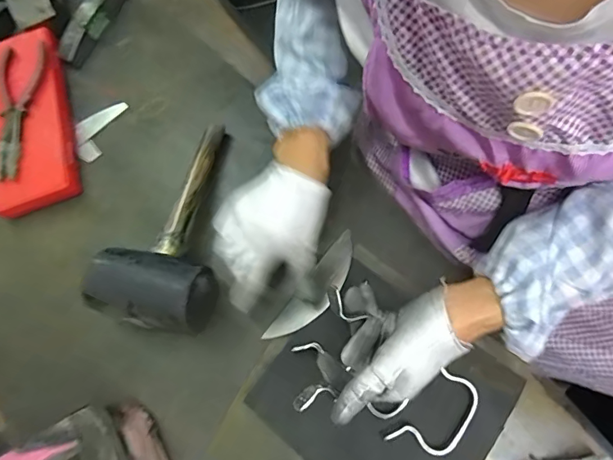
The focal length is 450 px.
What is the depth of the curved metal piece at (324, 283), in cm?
46.5
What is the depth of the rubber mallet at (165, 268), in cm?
47.7
